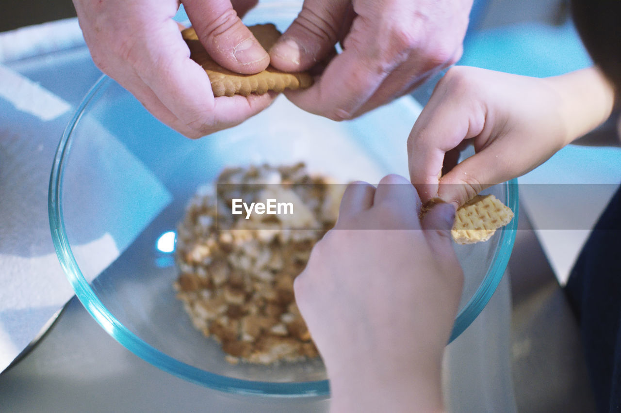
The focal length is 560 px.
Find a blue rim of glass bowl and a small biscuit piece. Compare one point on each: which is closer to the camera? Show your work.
Blue rim of glass bowl: at (201, 373), depth ≈ 23.8 cm
Small biscuit piece: at (246, 81), depth ≈ 26.2 cm
Depths: 23.8 < 26.2
Closer: blue rim of glass bowl
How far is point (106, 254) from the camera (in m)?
0.288
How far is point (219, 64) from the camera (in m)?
0.265
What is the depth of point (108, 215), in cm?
29.8
